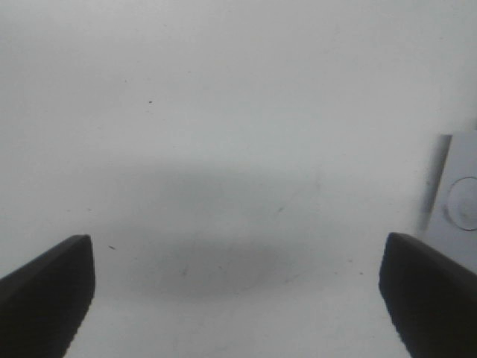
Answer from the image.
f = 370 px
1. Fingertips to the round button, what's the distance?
That's about 19.8 cm.
